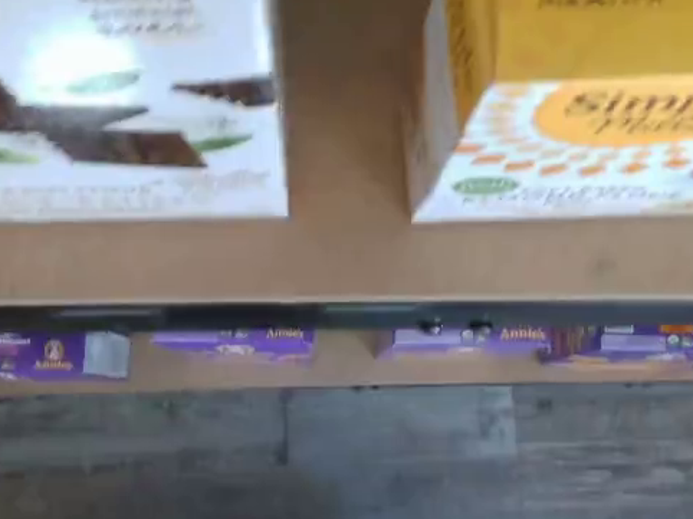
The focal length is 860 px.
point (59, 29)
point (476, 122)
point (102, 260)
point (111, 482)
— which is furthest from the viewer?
point (111, 482)

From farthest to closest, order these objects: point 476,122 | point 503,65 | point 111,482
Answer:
point 111,482, point 476,122, point 503,65

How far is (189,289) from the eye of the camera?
0.301 m

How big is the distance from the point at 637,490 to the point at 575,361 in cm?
22.0

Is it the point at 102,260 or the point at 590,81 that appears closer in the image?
the point at 590,81

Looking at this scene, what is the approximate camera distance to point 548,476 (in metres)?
1.015

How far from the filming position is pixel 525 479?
3.323ft

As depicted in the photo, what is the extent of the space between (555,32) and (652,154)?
0.066 meters

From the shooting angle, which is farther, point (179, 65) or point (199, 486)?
point (199, 486)

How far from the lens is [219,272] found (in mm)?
302

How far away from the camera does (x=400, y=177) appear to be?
0.311 m

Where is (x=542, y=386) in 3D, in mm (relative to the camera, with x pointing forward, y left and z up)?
(1034, -233, -150)

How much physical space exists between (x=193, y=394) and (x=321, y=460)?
16.8cm

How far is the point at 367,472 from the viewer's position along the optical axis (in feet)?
3.306

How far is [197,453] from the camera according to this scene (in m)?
1.005

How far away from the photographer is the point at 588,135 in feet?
0.690

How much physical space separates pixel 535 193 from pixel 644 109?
73mm

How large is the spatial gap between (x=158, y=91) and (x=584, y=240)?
0.181 m

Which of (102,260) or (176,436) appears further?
(176,436)

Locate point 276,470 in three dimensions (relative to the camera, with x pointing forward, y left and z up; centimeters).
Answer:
(100.5, 8.1, -24.4)

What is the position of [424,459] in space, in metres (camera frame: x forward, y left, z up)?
(1.013, -0.091, -0.232)

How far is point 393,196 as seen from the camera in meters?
0.310

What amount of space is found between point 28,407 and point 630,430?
27.68 inches
